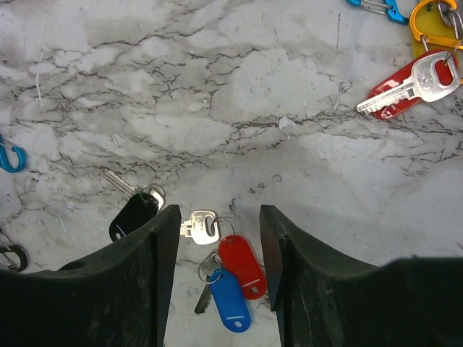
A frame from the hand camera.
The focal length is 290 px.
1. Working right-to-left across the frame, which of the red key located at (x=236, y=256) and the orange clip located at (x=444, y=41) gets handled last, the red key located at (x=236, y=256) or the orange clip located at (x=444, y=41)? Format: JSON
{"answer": "the red key"}
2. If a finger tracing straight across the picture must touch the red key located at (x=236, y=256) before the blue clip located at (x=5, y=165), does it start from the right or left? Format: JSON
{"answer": "right"}
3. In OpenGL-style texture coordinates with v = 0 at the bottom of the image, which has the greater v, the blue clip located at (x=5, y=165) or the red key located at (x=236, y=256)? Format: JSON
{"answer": "the blue clip"}
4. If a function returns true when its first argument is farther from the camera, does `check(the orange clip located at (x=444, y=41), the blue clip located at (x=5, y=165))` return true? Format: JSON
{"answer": "no"}
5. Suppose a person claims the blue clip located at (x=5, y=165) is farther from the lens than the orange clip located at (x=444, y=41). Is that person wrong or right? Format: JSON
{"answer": "right"}
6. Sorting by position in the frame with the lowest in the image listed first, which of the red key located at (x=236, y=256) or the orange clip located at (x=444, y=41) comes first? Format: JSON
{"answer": "the red key"}
